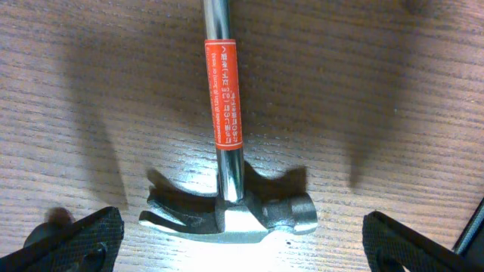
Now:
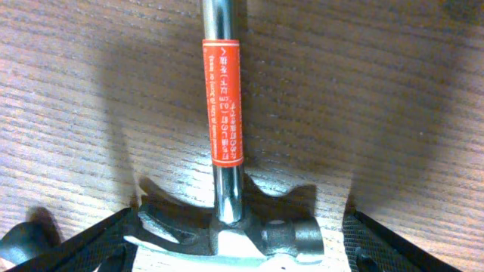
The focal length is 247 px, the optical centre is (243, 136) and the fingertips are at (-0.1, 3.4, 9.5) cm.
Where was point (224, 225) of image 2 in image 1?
[229, 203]
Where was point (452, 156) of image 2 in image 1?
[422, 127]
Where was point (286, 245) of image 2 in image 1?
[284, 218]
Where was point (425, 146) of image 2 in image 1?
[399, 120]
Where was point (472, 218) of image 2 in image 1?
[443, 180]
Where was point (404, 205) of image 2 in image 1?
[388, 174]
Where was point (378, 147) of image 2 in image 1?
[361, 125]
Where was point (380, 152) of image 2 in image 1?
[363, 129]
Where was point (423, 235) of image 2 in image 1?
[405, 199]
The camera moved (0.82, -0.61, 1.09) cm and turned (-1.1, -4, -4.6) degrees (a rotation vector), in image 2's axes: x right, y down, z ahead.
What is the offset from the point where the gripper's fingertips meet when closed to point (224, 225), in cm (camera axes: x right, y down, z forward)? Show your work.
Same point in image 1: (229, 203)
Lens distortion: small
With the camera's turn undone = (229, 203) rotated by (1.1, 4, 4.6) degrees = (241, 197)
Shift in y = 197 - 225 = -28 px
Pixels from centre = 197 - 136 = 61 px
Depth = (focal length * move down - pixels from centre * move ahead) / shift = (247 * (-0.61) - 61 * 1.09) / (-28) = (-150.67 - 66.49) / (-28) = -217.16 / (-28) = 7.8 cm
Right of the camera = (x - centre x) * depth / focal length = (224 - 243) * 7.8 / 247 = -0.6 cm
Down from the camera = (y - centre y) * depth / focal length = (225 - 136) * 7.8 / 247 = 2.8 cm
From the fingertips = (right, down, depth) - fingertips = (-0.6, 2.8, 7.8) - (-0.1, 3.4, 9.5) = (-0.5, -0.6, -1.7) cm
If I closed now, would that point be between the fingertips? maybe
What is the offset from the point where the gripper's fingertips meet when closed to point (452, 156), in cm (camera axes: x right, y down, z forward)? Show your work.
Same point in image 1: (422, 127)
Lens distortion: small
With the camera's turn undone = (422, 127) rotated by (1.1, 4, 4.6) degrees = (450, 138)
Shift in y = 138 - 156 = -18 px
Pixels from centre = 138 - 136 = 2 px
Depth = (focal length * move down - pixels from centre * move ahead) / shift = (247 * (-0.61) - 2 * 1.09) / (-18) = (-150.67 - 2.18) / (-18) = -152.85 / (-18) = 8.5 cm
Right of the camera = (x - centre x) * depth / focal length = (452 - 243) * 8.5 / 247 = 7.2 cm
Down from the camera = (y - centre y) * depth / focal length = (156 - 136) * 8.5 / 247 = 0.7 cm
From the fingertips = (right, down, depth) - fingertips = (7.2, 0.7, 8.5) - (-0.1, 3.4, 9.5) = (7.3, -2.7, -1.0) cm
If I closed now, would that point be between the fingertips? no
